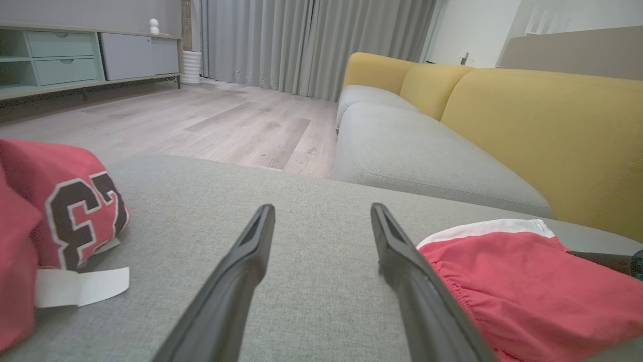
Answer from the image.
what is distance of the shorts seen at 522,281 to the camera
22.3 cm

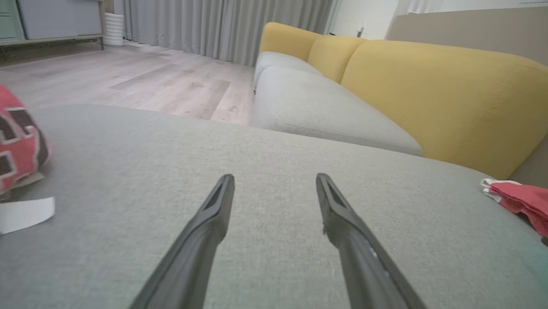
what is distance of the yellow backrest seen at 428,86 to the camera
78.8 cm

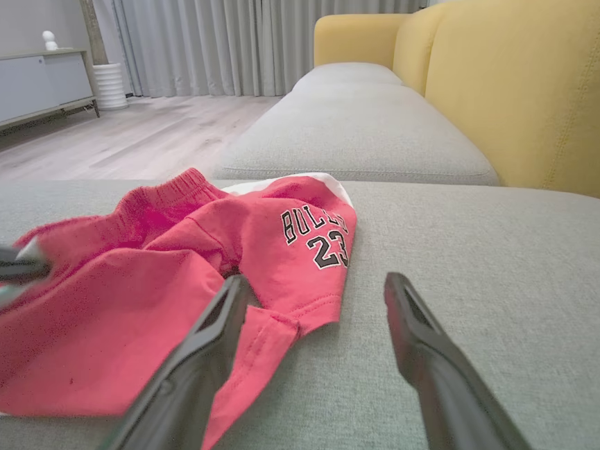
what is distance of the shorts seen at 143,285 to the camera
20.7 cm

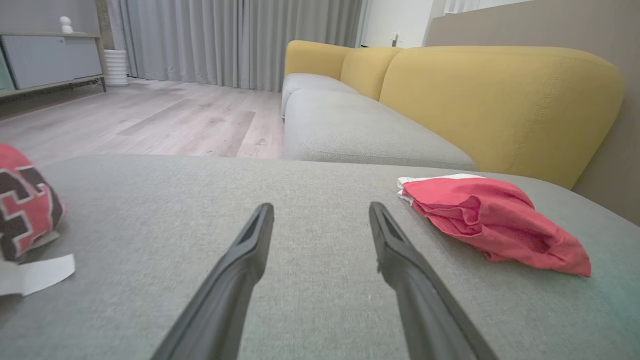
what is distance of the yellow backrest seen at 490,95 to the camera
76.0 cm

